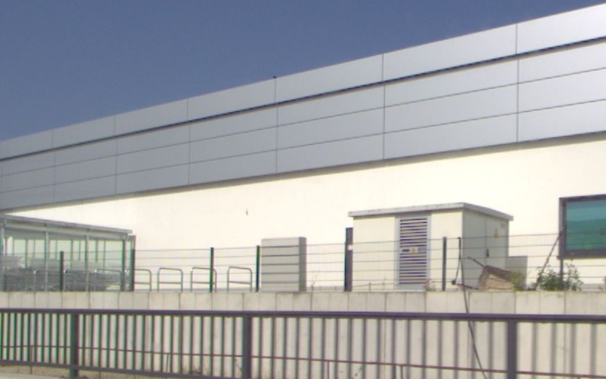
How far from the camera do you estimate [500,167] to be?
63.6 feet

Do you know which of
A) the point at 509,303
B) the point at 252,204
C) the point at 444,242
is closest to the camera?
the point at 509,303

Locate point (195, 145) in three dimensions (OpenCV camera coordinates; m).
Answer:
(-3.72, -1.44, 27.26)

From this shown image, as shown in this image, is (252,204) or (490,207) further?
(252,204)

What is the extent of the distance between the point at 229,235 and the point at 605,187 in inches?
512

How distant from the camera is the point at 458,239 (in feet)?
52.6

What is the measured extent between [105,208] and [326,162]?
11452 mm

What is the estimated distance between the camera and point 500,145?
1940 cm

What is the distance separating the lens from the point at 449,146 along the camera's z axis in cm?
2029

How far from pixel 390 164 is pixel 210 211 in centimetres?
769

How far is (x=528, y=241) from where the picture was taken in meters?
18.5

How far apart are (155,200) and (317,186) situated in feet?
25.7

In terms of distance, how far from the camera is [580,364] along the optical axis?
42.4 ft

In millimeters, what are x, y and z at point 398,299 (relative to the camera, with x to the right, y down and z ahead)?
(2052, 2238, 15592)

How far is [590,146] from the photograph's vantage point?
17.9 m

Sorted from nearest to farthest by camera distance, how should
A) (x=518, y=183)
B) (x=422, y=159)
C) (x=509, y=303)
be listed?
(x=509, y=303), (x=518, y=183), (x=422, y=159)

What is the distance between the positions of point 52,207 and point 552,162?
22.4 meters

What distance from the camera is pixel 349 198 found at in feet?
74.2

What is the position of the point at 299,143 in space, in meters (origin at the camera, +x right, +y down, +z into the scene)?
(-0.07, -1.36, 24.00)

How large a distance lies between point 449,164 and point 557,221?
3546mm

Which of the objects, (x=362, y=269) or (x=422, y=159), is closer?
(x=362, y=269)

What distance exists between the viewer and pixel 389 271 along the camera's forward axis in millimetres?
17077

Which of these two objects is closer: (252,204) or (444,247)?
(444,247)
